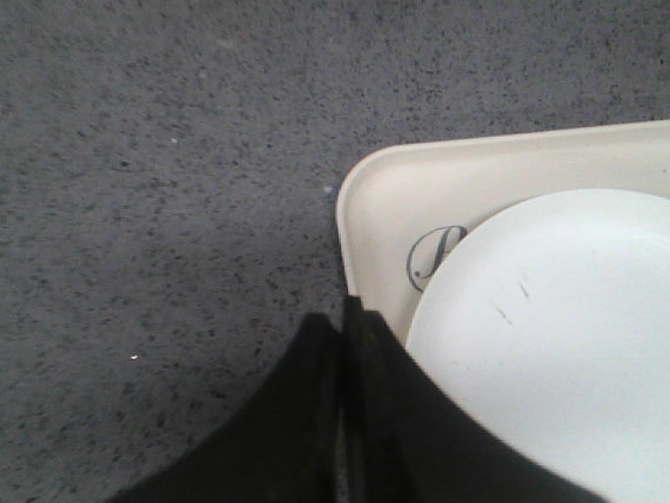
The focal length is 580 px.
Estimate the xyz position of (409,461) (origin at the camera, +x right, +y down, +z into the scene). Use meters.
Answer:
(0.008, 0.024, 0.068)

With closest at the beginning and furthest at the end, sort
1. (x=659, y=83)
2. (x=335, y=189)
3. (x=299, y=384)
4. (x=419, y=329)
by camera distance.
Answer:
(x=299, y=384) → (x=419, y=329) → (x=335, y=189) → (x=659, y=83)

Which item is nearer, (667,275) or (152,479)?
(152,479)

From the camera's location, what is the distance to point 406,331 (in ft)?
0.807

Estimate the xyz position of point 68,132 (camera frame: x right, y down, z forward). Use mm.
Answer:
(-123, -55, 268)

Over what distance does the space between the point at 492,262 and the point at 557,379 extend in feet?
0.177

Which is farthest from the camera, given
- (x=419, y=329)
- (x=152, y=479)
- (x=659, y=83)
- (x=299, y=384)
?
(x=659, y=83)

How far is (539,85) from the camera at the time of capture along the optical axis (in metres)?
0.291

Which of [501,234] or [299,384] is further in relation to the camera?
[501,234]

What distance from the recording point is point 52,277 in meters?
0.246

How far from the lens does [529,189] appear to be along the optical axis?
0.876 ft

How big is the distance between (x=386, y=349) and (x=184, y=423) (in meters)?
0.153

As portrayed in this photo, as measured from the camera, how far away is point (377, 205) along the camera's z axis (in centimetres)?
26.3

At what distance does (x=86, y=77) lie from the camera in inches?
10.93

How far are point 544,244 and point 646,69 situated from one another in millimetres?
121

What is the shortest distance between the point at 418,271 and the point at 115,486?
144 millimetres

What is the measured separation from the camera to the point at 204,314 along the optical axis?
0.805 feet

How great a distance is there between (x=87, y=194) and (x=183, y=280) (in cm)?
5.9

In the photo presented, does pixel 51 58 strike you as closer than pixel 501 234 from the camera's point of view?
No

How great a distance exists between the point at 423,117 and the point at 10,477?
0.748 feet

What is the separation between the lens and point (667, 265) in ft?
0.848

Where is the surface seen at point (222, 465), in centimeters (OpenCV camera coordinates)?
(-1.3, 2.4, 6.8)

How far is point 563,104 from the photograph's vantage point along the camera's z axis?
28.7 cm
